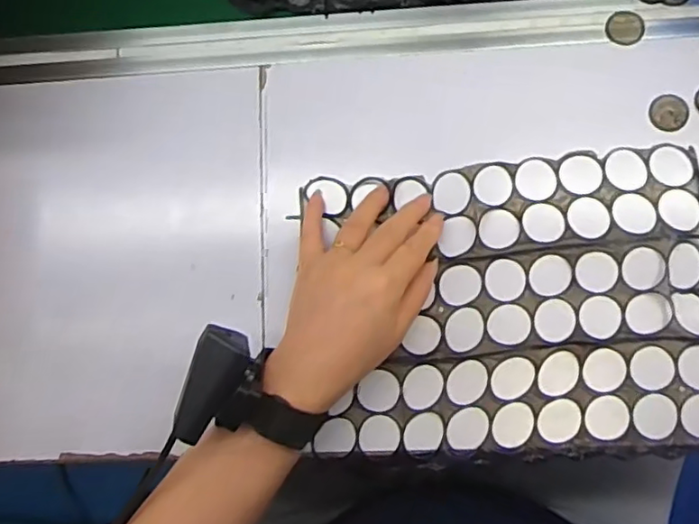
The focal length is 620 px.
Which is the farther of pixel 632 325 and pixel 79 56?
pixel 79 56

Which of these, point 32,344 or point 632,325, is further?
point 32,344

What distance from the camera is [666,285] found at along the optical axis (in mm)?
429

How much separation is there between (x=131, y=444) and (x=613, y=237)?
14.97 inches

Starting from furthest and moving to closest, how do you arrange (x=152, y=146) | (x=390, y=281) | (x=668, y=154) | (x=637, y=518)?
1. (x=637, y=518)
2. (x=152, y=146)
3. (x=668, y=154)
4. (x=390, y=281)

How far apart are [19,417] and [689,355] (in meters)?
0.486

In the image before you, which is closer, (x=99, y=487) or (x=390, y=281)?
(x=390, y=281)

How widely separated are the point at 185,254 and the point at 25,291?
132 mm

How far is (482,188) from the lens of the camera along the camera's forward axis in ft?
1.498

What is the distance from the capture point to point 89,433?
18.03 inches

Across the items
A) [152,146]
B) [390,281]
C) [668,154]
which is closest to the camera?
[390,281]

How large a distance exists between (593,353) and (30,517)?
446 millimetres

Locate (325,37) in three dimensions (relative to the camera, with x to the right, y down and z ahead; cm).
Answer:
(-1.9, -17.5, 48.2)

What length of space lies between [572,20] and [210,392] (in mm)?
378

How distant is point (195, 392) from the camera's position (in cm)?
38.0

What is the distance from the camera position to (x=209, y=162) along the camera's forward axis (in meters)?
0.485

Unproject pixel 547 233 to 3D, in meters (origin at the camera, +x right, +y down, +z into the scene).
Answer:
(0.145, -0.021, 0.446)

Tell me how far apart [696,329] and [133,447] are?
1.348 ft

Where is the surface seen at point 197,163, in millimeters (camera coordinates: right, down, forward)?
(-119, -77, 486)

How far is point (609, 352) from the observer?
1.414ft

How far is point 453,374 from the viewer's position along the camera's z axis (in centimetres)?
44.1

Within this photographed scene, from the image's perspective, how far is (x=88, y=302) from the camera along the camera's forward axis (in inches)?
18.94

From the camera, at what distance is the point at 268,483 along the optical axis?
1.334 feet
